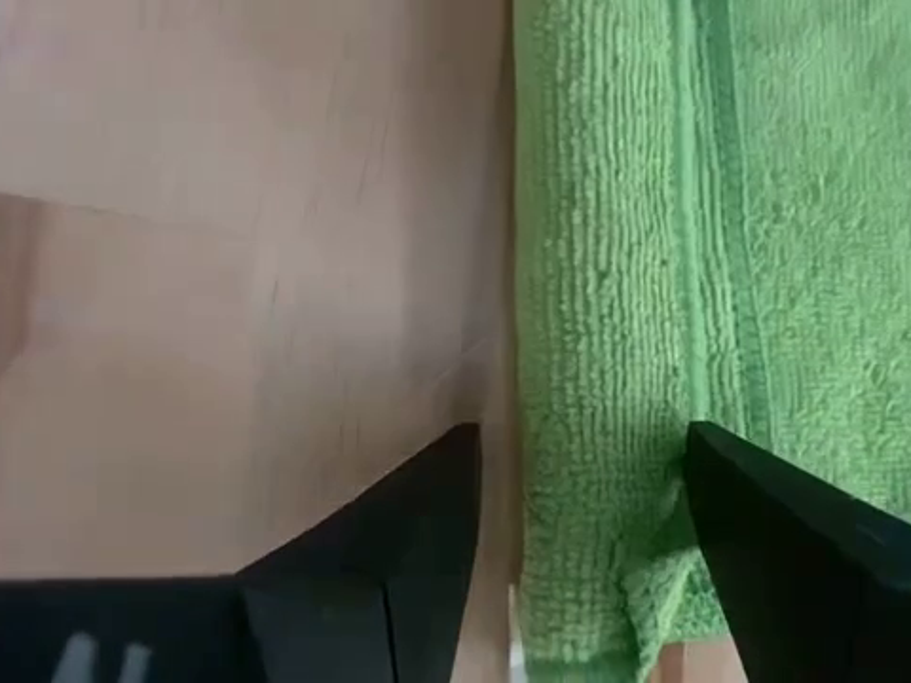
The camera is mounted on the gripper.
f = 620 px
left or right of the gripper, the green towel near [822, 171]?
Right, judging by the image.
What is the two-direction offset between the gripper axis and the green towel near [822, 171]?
Go 5.3 centimetres to the right and 4.4 centimetres up.
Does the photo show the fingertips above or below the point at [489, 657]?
The fingertips appear above the point at [489, 657] in the photo.
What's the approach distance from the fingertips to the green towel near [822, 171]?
4.3 centimetres in the pointing direction.
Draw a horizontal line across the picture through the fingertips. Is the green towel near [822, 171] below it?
No.
